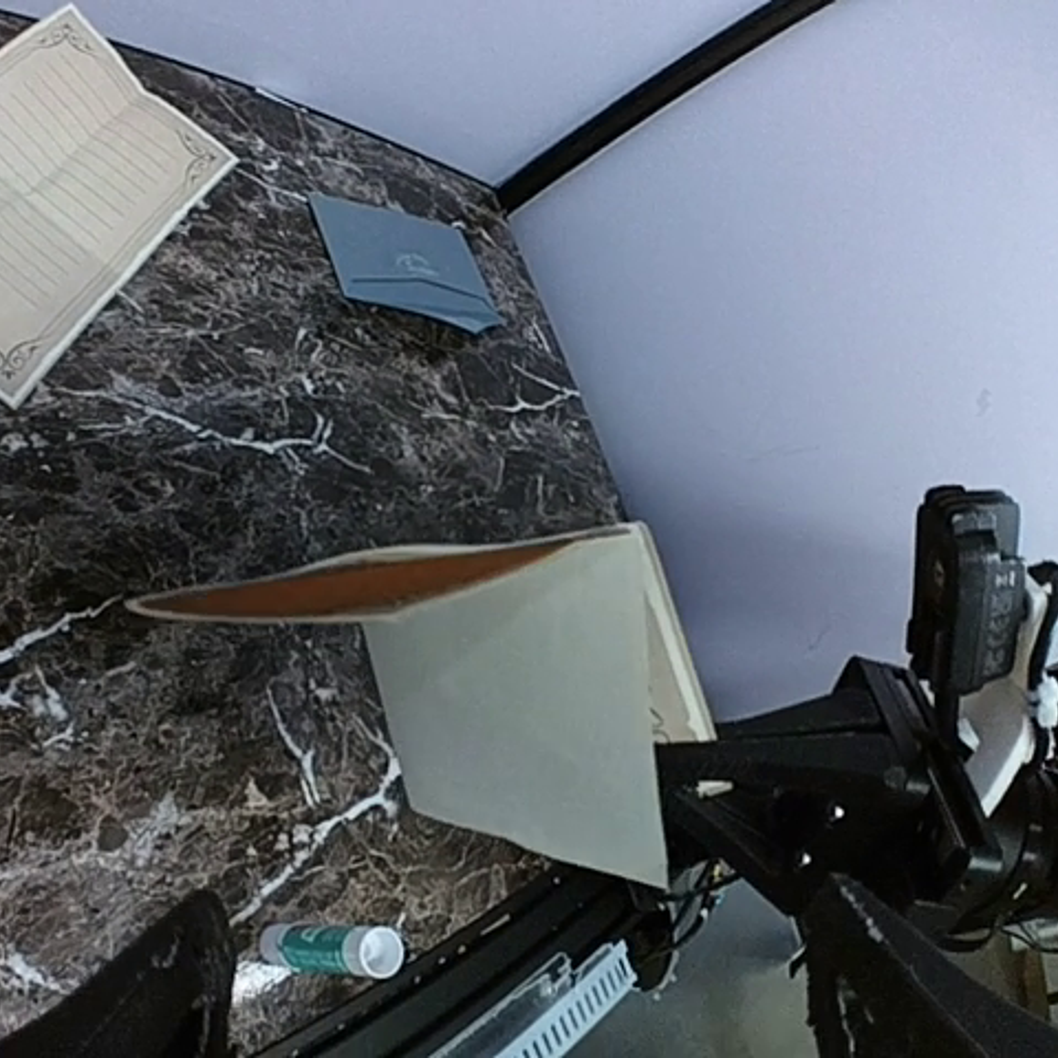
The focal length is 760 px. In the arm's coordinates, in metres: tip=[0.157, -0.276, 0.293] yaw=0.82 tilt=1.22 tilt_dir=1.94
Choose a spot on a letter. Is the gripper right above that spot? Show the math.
Letter: pixel (525, 706)
Where the gripper would land: (14, 908)
Gap right in the picture ≈ 0.090 m
Gap up in the picture ≈ 0.077 m
Picture right, in the arm's axes = (cos(yaw), sin(yaw)) = (cos(0.82), sin(0.82)) = (0.682, 0.731)
Picture up, in the arm's axes = (-sin(yaw), cos(yaw)) = (-0.731, 0.682)
Move = gap right · picture right + gap up · picture up = 0.090 · (0.682, 0.731) + 0.077 · (-0.731, 0.682) = (0.005, 0.118) m
Goal = tip + move = (0.157, -0.276) + (0.005, 0.118) = (0.162, -0.158) m
Distance to move = √(0.005² + 0.118²) = 0.118 m
Lined up (within 0.02 m)? 0.118 ≥ 0.02, so no
